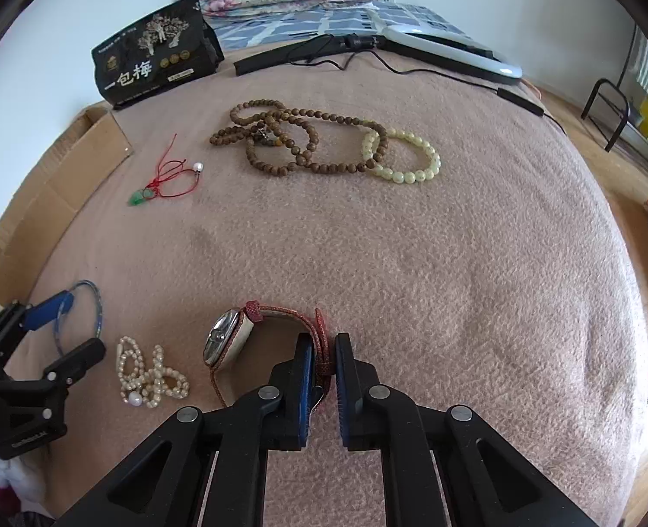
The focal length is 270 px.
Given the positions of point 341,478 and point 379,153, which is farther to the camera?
point 379,153

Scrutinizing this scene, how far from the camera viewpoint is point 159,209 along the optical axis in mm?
175

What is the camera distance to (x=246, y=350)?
0.123 m

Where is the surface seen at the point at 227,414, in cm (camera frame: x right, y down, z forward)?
(-3.1, 4.8, 7.1)

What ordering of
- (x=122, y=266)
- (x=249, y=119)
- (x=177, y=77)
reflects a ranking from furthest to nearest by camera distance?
(x=177, y=77) > (x=249, y=119) > (x=122, y=266)

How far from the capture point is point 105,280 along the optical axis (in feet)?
0.491

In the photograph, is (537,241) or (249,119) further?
(249,119)

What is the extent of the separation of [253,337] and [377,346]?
6.1 centimetres

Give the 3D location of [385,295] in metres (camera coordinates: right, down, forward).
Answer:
(0.031, 0.016, 0.130)

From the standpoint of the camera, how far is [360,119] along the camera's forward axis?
0.668 ft

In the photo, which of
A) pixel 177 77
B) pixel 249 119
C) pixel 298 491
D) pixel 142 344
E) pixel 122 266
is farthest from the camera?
pixel 177 77

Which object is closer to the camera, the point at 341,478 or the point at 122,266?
the point at 341,478

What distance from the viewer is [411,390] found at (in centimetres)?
10.8

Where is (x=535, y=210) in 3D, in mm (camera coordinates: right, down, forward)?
(155, -41, 147)

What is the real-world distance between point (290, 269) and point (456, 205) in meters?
0.111

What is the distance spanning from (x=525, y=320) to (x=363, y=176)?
13.5cm

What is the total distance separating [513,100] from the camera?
0.226m

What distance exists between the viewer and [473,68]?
0.246 m

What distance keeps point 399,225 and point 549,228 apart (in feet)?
0.391

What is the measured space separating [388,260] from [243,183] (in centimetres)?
11.2

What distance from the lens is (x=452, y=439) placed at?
0.057 metres

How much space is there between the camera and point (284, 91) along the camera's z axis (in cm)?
24.4

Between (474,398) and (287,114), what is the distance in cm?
22.0
